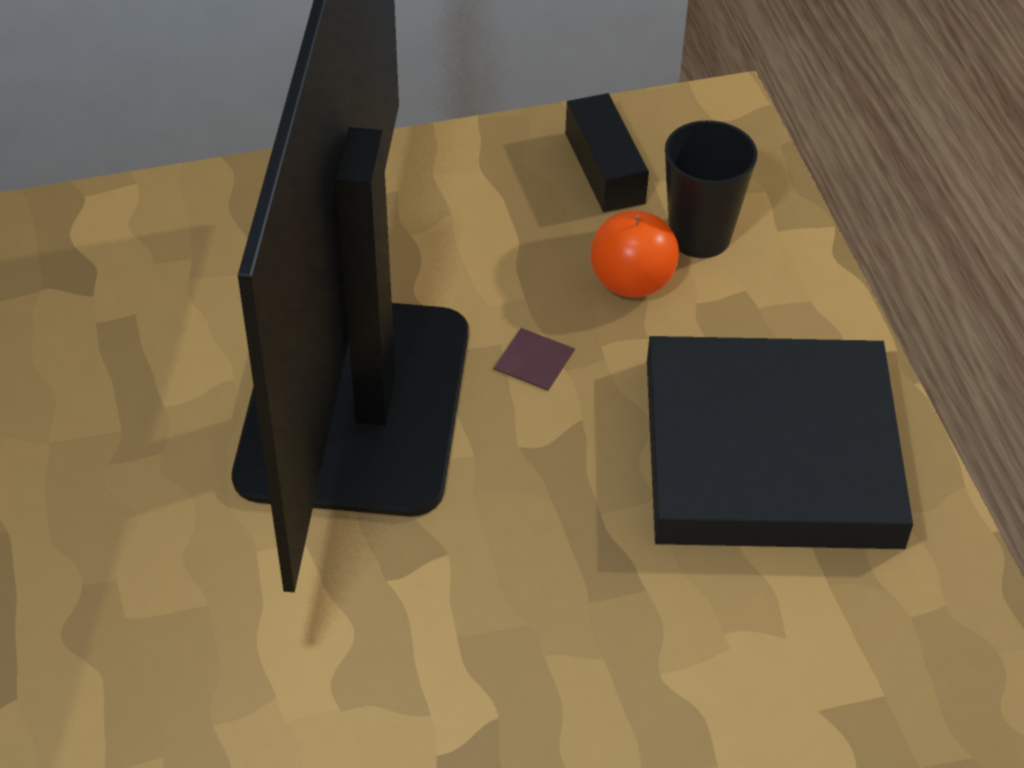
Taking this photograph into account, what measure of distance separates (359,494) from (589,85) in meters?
0.78

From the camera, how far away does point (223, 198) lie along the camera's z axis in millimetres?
1656

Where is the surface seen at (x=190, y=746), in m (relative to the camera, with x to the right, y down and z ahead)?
(-0.229, 0.258, 1.293)

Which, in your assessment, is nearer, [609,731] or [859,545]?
[609,731]

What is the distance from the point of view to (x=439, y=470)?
4.738 ft

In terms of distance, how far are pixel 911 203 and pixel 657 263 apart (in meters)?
1.12

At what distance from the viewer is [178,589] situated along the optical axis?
4.525 ft

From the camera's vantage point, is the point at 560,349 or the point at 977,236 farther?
the point at 977,236

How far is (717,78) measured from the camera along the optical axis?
5.823 feet

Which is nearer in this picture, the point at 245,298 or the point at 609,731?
the point at 245,298

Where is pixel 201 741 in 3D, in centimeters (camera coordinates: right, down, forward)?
(-22.2, 25.5, 129.6)

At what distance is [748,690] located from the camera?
1329mm

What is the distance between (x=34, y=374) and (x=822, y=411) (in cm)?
65.2

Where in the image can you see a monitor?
(338, 299)

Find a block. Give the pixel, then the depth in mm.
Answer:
(606, 152), 1640 mm

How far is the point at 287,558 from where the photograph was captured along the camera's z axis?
1225 mm

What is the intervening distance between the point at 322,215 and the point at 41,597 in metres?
0.38

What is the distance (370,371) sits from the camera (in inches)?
56.03

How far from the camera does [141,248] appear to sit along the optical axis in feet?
5.29
